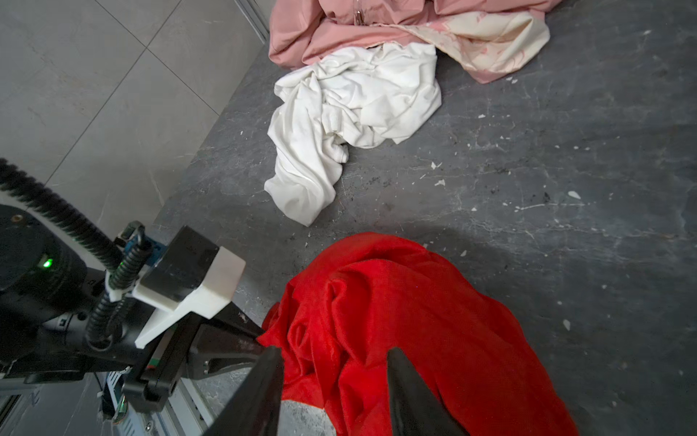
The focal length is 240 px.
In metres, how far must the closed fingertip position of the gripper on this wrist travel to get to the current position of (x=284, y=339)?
0.133

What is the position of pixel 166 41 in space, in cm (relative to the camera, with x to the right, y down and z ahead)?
(-40.6, -40.3, 59.3)

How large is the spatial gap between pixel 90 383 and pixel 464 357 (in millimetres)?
641

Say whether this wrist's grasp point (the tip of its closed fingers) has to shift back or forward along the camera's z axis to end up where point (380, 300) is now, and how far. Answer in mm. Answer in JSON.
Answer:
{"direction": "forward", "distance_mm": 70}

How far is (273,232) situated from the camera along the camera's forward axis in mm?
378

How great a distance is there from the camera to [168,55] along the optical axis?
1.978 ft

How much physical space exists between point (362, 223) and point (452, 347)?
0.177 m

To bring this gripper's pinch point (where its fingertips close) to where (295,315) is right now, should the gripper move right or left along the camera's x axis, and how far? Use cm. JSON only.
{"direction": "left", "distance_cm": 3.3}

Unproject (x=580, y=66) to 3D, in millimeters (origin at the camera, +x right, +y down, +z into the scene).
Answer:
(258, -147, 254)

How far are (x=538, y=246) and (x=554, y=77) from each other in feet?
0.599

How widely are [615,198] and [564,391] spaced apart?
150mm

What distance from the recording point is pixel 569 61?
261 mm

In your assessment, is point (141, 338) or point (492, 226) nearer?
point (141, 338)

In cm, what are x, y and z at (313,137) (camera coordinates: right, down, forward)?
(-2.8, -10.2, 33.3)

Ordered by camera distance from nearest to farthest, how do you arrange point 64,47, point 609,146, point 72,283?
point 72,283 → point 609,146 → point 64,47

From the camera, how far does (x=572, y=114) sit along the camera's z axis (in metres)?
0.240

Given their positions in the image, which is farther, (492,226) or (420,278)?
(492,226)

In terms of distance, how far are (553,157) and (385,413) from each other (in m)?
0.259

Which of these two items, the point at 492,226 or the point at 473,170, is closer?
the point at 492,226

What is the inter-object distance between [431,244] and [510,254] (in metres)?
0.068

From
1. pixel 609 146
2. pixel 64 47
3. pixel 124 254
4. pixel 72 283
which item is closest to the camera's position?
pixel 124 254

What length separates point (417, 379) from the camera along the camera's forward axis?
7.3cm

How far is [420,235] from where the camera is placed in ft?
0.874

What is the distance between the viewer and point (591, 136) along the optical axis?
0.740 ft

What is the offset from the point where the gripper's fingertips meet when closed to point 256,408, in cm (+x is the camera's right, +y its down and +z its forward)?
(-1.9, -0.3, -3.0)

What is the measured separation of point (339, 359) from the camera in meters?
0.184

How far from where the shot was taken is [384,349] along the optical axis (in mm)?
149
